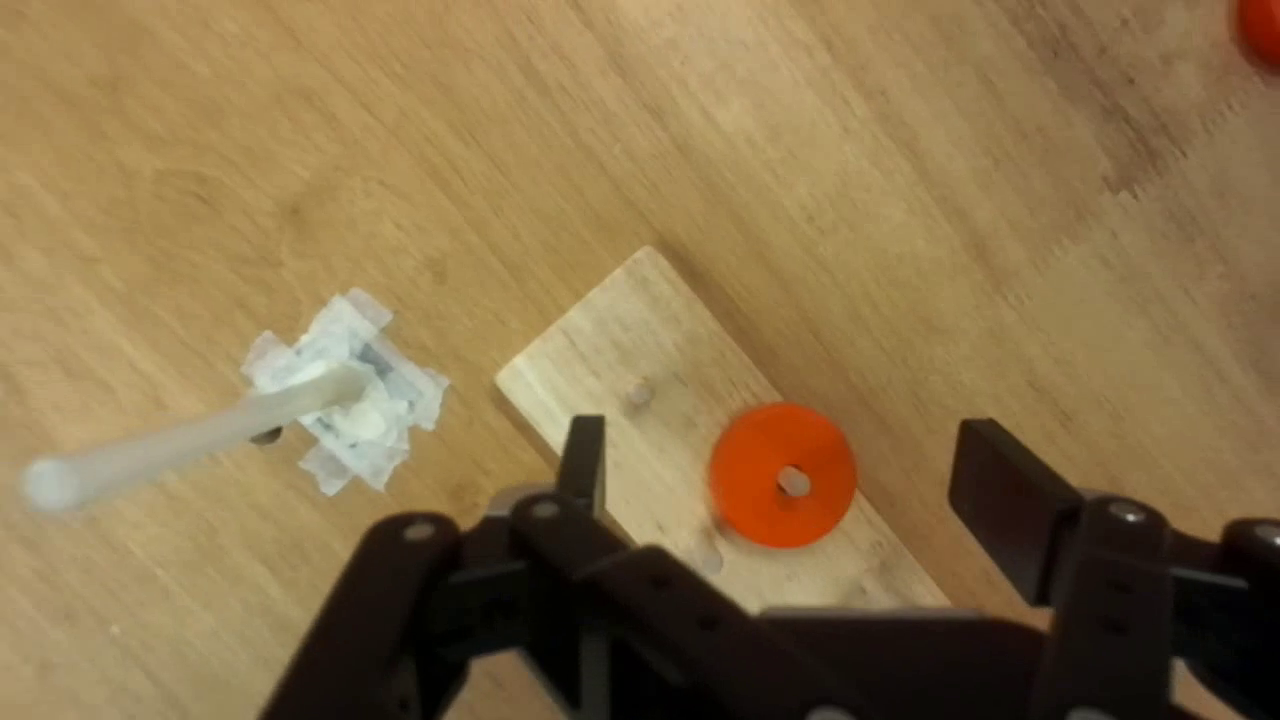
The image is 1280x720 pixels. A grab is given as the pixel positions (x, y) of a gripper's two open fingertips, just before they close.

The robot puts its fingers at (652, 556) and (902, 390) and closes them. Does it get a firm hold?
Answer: Yes

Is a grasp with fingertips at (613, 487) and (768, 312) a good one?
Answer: No

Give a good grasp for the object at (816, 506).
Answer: [[701, 560], [852, 387]]

